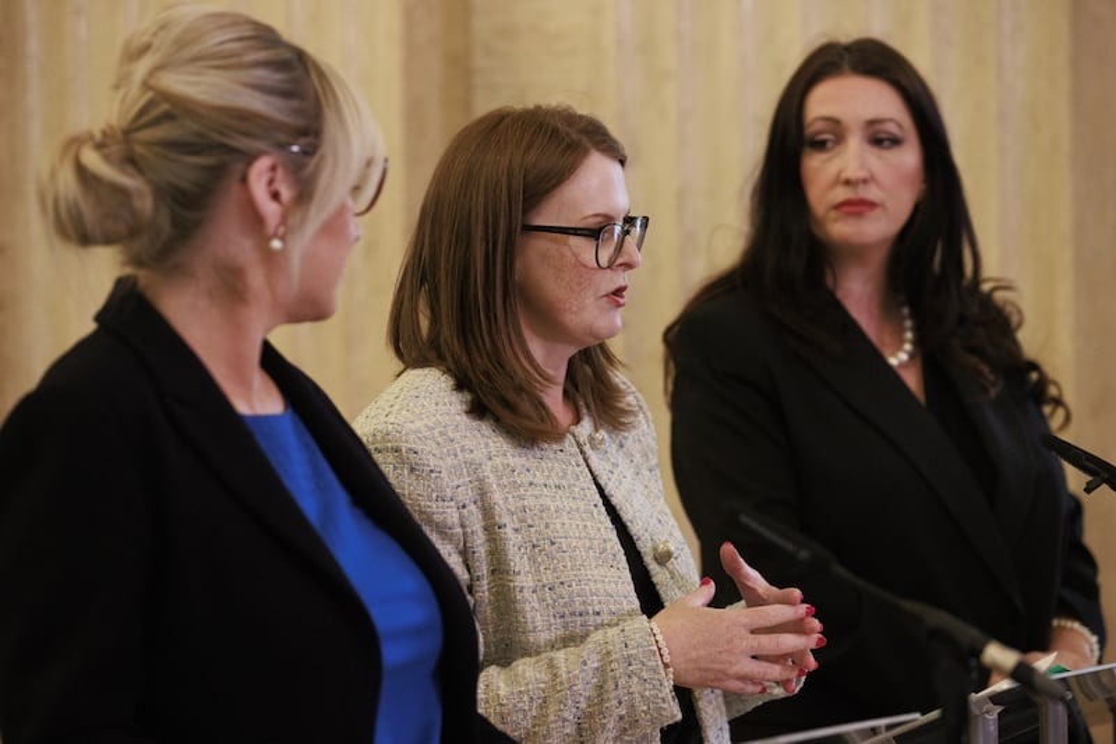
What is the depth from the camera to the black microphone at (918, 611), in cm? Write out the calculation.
Edge pixels: (740, 513), (1065, 695)
Physical size across the view ≈ 28.0 cm
Size in the image = √((1065 - 740)² + (695 - 513)²) = 372 px
Focal length ≈ 3770 px
Distance = focal length · physical size / size in the image = 3770 · 28.0 / 372 = 283.8 cm
